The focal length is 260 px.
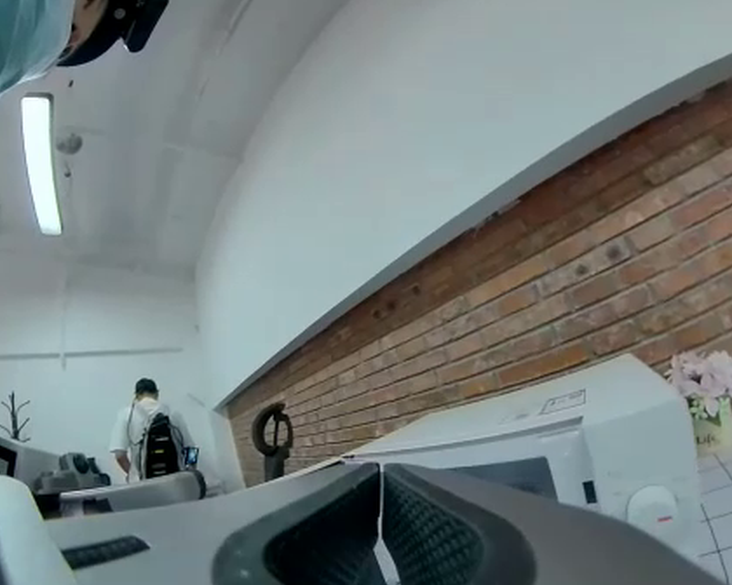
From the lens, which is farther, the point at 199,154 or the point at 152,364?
the point at 152,364

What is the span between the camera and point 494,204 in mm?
614

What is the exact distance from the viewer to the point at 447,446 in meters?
0.252

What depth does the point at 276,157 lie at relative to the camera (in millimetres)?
1450

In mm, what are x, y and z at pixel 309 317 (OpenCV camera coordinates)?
(-228, 98, 1043)

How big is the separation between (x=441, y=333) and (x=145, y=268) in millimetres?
3504

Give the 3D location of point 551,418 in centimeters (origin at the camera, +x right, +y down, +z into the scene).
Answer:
(17.4, 11.2, 19.3)

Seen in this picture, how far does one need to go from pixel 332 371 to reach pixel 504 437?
1000mm

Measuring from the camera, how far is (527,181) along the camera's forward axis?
55.4 centimetres

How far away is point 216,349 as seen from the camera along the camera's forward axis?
2.075 meters

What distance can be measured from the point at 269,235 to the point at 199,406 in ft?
6.901

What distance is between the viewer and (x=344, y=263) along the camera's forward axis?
0.914m

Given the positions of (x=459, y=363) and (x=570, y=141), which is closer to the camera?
(x=570, y=141)

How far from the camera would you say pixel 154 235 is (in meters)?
2.396

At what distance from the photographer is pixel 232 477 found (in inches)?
79.05

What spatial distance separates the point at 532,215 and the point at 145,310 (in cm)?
344.8

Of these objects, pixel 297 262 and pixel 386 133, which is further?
pixel 297 262

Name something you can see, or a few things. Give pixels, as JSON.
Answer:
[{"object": "flowers", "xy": [708, 378]}]
